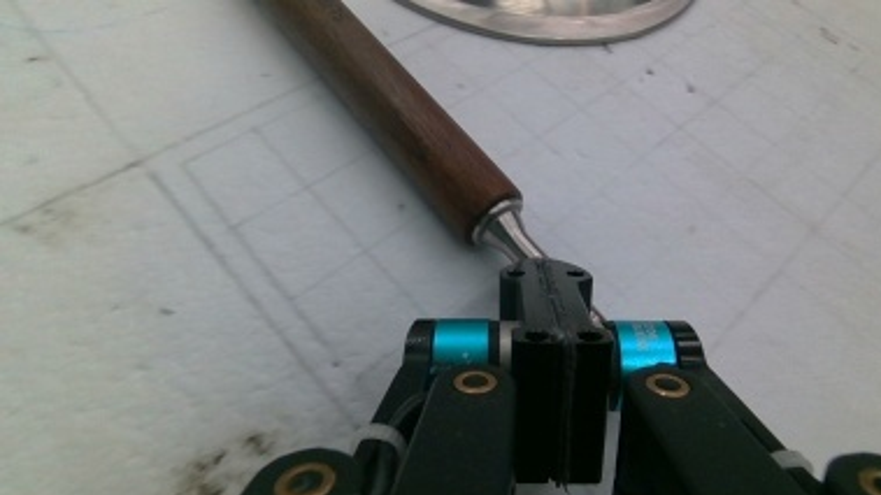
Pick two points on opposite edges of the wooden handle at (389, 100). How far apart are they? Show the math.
Physical size ≈ 1.7 cm
Edges: (363, 124), (414, 79)
Size in the image = sqrt((414 - 363)^2 + (124 - 79)^2) = 68 px
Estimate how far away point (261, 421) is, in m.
0.096
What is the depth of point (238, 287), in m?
0.108
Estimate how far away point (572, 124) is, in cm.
14.6
